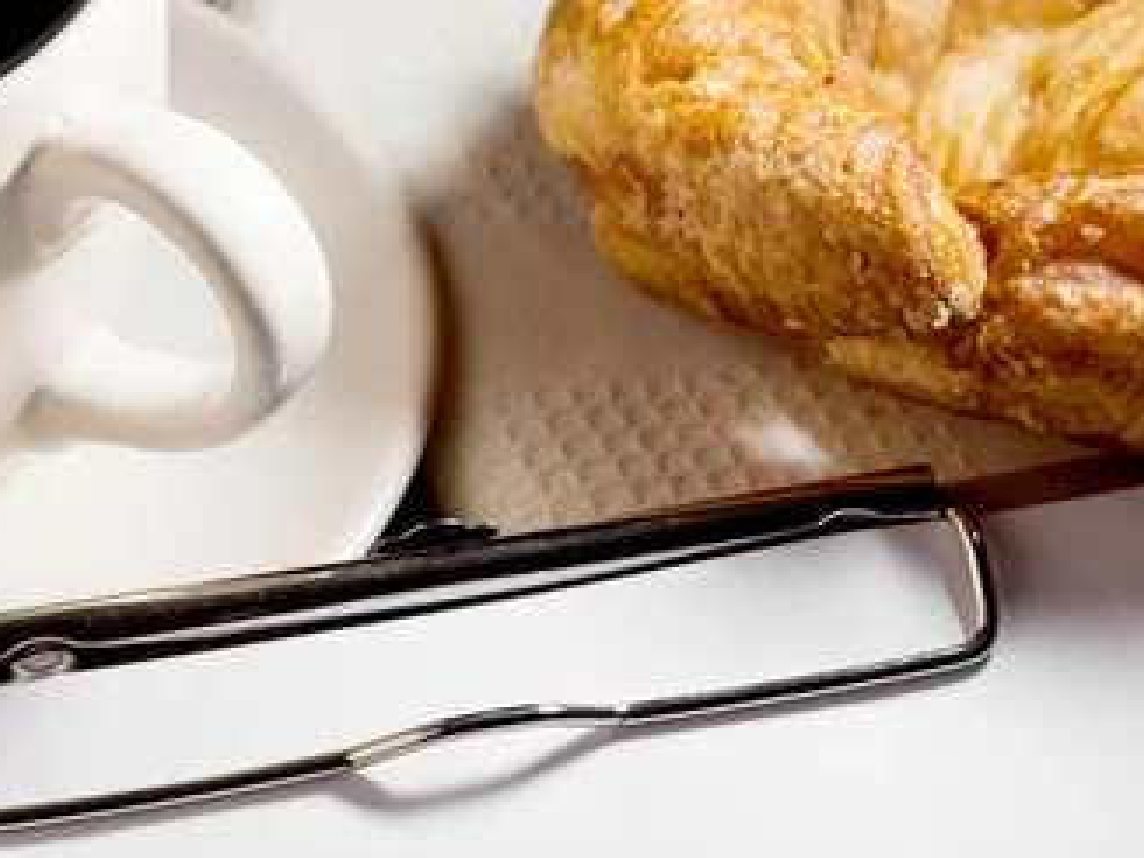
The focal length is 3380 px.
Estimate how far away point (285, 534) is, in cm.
45.2
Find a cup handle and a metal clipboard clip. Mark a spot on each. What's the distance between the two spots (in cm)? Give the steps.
Cup handle: pixel (218, 246), depth ≈ 38.7 cm
Metal clipboard clip: pixel (414, 597), depth ≈ 42.1 cm
Offset in the image plane ≈ 4.5 cm
Depth offset = 42.1 - 38.7 = 3.4 cm
Distance = √(offset in the image plane² + depth offset²) = √(4.5² + 3.4²) = 5.6 cm
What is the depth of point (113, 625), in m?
0.408
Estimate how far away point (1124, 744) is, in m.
0.426
